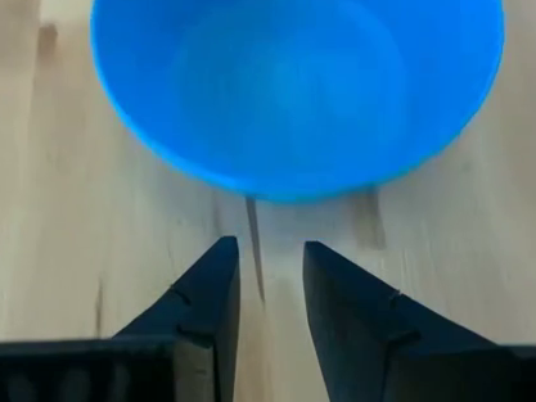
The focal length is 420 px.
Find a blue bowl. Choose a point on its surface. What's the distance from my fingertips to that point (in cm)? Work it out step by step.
Where the fingertips would meet: pixel (276, 257), depth ≈ 11.0 cm
Blue bowl: pixel (298, 63), depth ≈ 16.2 cm
Forward = object depth − fingertip depth = 16.2 − 11.0 = 5.2 cm
Right of the fingertips ≈ 1.4 cm
Down from the fingertips ≈ -6.6 cm
Distance = √(forward² + right² + down²) = √(5.2² + 1.4² + (-6.6)²) = 8.5 cm
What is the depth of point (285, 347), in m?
0.133
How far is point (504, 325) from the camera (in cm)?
13.2
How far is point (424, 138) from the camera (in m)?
0.119
